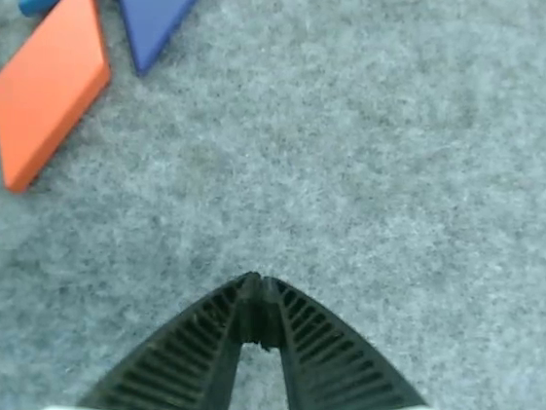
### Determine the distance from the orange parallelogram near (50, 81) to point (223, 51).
56 millimetres

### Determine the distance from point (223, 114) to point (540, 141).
110 millimetres

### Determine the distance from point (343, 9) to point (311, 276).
96 millimetres

